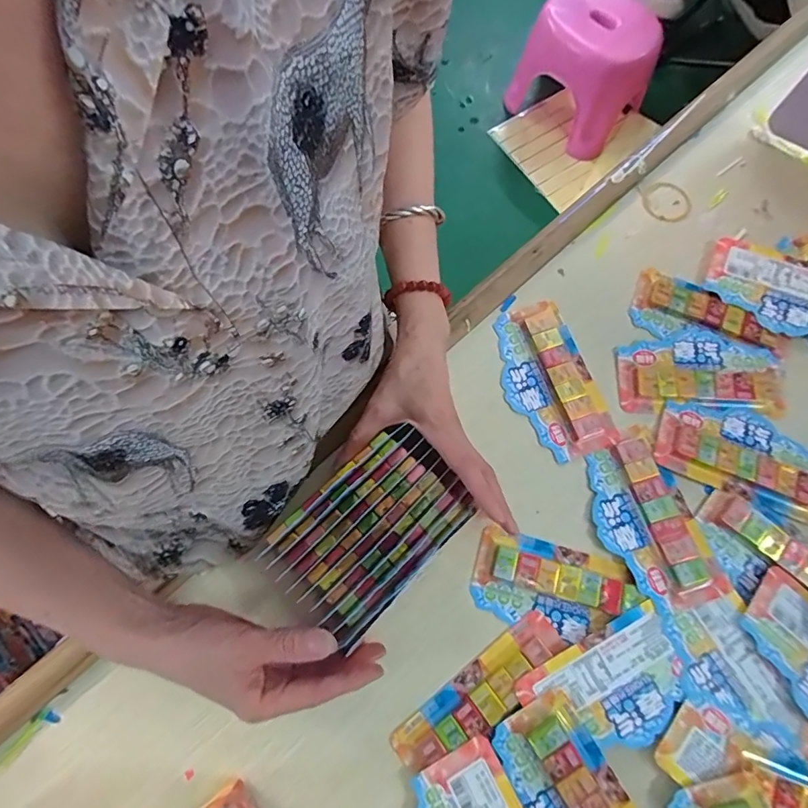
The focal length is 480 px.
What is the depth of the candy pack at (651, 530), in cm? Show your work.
Edges: (603, 449), (692, 605)
True size ≈ 14.7 cm
Size in the image = √((692 − 603)² + (605 − 449)²) = 180 px
Depth = focal length × true size / size in the image = 480 × 14.7 / 180 = 39.2 cm
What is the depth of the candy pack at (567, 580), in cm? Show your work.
Edges: (476, 555), (643, 600)
True size ≈ 13.7 cm
Size in the image = √((643 − 476)² + (600 − 555)²) = 173 px
Depth = focal length × true size / size in the image = 480 × 13.7 / 173 = 38.0 cm
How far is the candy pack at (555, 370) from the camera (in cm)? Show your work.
Edges: (505, 302), (582, 454)
True size ≈ 15.3 cm
Size in the image = √((582 − 505)² + (454 − 302)²) = 170 px
Depth = focal length × true size / size in the image = 480 × 15.3 / 170 = 43.2 cm
